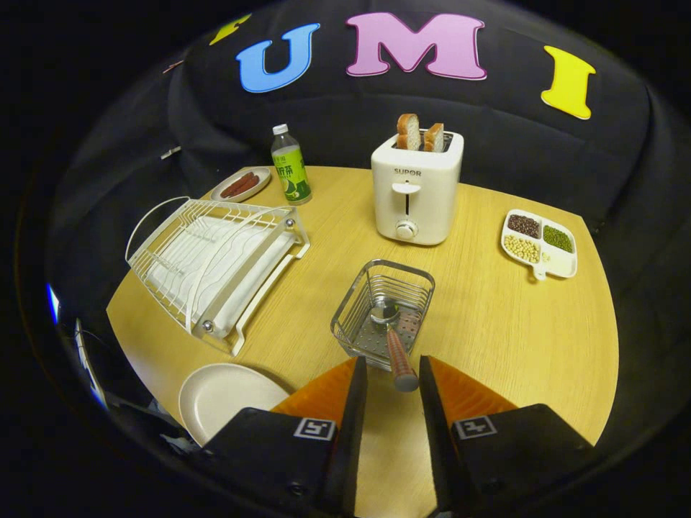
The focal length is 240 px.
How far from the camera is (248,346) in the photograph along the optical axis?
0.941ft

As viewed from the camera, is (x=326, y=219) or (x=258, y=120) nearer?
(x=326, y=219)

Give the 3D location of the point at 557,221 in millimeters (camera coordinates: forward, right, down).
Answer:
(337, 430, -100)

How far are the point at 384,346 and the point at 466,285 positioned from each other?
0.480 ft

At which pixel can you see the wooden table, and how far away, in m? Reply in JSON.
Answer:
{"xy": [519, 345], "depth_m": 0.208}

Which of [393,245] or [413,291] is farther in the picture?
[393,245]

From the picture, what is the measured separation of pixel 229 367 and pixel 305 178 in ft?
1.393

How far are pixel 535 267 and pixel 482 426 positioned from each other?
1.029 ft

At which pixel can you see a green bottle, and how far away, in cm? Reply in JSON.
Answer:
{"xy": [290, 167], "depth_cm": 43.4}

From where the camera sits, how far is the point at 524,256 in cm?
27.8

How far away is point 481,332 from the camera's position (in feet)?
0.772

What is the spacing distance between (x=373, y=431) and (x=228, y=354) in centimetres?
22.5

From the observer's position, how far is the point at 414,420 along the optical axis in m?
0.182

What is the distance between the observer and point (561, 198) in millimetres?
444

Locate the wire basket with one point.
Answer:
(371,336)

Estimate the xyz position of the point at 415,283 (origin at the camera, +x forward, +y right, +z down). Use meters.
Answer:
(0.254, 0.078, 0.032)

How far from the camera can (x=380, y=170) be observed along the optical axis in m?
0.289

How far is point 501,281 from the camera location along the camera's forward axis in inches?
10.90

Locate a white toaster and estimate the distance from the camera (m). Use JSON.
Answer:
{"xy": [417, 191], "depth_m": 0.272}

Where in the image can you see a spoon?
(396,349)

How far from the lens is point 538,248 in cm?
28.0

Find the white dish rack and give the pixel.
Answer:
[217, 259]

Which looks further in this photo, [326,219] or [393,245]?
[326,219]
